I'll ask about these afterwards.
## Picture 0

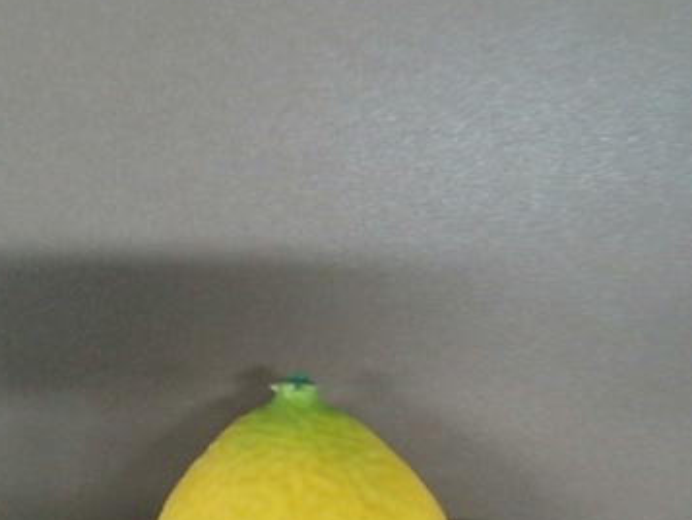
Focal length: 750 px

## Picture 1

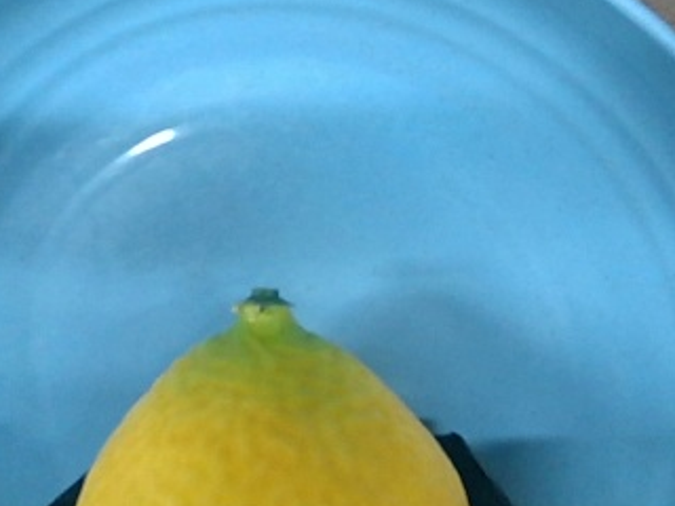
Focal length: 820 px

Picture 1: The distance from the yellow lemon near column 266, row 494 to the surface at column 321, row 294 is 0.060 metres.
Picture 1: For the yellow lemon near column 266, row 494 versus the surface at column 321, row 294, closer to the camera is the yellow lemon near column 266, row 494.
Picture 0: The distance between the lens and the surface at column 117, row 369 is 0.164 metres.
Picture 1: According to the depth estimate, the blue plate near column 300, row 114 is 0.153 metres from the camera.
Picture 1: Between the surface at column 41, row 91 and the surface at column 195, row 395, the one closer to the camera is the surface at column 195, row 395.
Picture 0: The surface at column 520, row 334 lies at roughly 0.163 metres from the camera.
